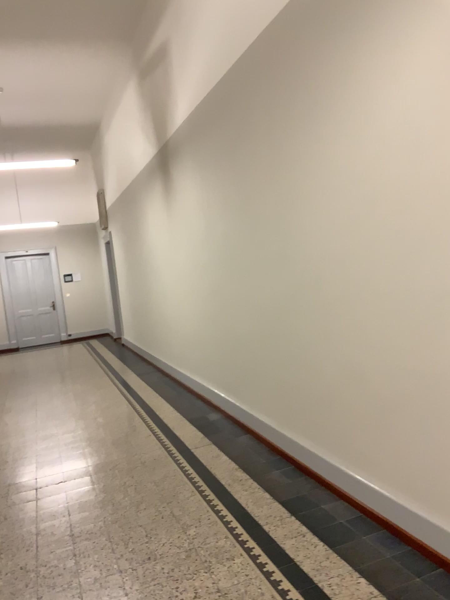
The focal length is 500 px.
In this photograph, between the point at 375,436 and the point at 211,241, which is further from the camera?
the point at 211,241

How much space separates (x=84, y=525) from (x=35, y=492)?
0.75 metres

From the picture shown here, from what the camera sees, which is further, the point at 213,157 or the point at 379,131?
the point at 213,157

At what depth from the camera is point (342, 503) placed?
294 cm

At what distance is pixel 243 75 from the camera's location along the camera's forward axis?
372cm

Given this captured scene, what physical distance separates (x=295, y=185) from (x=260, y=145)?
0.59 metres

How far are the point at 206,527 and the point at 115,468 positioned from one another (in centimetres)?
126

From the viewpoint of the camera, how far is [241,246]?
13.6ft

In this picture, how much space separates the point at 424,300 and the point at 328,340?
0.88m

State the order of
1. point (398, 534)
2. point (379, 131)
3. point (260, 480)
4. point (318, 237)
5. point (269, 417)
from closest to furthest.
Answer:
1. point (379, 131)
2. point (398, 534)
3. point (318, 237)
4. point (260, 480)
5. point (269, 417)

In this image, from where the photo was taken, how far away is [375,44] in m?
2.35

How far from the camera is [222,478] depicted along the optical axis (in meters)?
3.48

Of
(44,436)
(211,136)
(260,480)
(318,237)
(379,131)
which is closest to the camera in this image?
(379,131)

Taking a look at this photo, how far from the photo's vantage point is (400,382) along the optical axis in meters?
2.45

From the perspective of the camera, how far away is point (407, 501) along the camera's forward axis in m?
2.48

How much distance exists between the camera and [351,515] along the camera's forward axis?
2.79 m

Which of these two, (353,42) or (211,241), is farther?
(211,241)

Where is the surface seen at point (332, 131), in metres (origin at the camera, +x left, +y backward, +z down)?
(-0.60, -2.74, -0.89)

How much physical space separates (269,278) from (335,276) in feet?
2.90

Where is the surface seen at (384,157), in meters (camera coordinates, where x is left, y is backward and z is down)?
(-0.76, -2.38, -0.65)

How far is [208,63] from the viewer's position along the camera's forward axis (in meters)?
4.33

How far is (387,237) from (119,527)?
7.35 ft

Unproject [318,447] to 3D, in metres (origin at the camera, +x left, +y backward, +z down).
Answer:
(-0.62, -3.30, 1.02)
